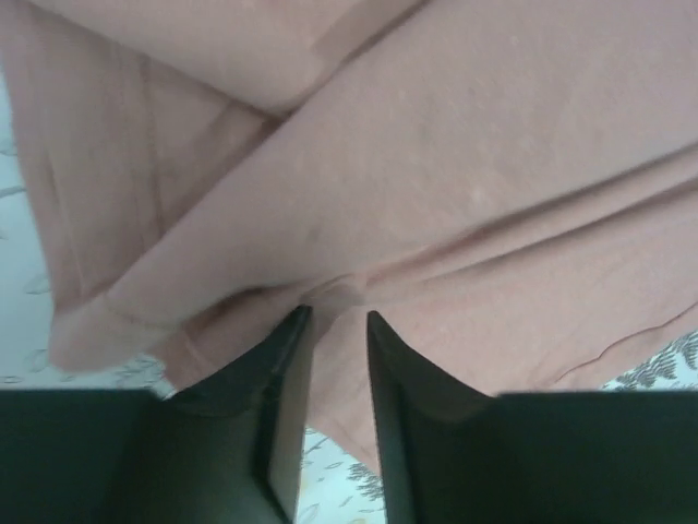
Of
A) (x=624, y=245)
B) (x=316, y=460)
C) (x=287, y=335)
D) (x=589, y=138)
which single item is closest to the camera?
(x=287, y=335)

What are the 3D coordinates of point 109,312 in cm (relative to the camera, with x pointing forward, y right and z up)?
(13.0, -7.1, -1.4)

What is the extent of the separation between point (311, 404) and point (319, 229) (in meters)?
0.089

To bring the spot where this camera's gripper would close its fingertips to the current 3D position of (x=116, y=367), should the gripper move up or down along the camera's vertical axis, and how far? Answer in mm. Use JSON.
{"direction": "down", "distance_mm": 18}

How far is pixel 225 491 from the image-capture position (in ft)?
0.183

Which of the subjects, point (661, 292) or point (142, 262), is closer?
point (142, 262)

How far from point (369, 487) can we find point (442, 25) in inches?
8.34

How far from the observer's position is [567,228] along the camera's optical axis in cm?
16.5

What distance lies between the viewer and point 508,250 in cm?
16.4

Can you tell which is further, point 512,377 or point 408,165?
point 512,377

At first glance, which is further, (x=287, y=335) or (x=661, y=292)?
(x=661, y=292)

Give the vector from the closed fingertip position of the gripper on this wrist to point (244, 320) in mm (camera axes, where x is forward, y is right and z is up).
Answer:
(1, -32, -1)

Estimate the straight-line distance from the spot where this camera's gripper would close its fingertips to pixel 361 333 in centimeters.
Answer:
2.8

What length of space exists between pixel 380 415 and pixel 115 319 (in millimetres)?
87

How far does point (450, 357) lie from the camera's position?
19.1 cm

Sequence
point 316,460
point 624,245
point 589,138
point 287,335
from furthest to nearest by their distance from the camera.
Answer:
point 316,460 > point 624,245 > point 589,138 > point 287,335

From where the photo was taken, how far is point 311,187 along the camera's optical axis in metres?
0.126

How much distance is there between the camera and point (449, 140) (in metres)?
0.131

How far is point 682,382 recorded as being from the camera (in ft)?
0.789

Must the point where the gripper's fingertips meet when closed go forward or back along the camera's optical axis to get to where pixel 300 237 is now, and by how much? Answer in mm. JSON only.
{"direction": "back", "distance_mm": 19}

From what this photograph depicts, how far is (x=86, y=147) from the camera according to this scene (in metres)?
0.119

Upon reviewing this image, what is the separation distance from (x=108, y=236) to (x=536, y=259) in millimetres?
156

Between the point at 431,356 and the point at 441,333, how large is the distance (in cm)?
1.2

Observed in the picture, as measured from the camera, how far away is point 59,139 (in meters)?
0.116

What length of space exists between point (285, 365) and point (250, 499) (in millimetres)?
31

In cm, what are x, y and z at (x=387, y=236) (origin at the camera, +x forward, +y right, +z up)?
(13.9, 1.5, 1.0)

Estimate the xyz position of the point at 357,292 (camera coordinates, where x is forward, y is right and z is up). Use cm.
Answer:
(15.8, 0.6, -1.0)
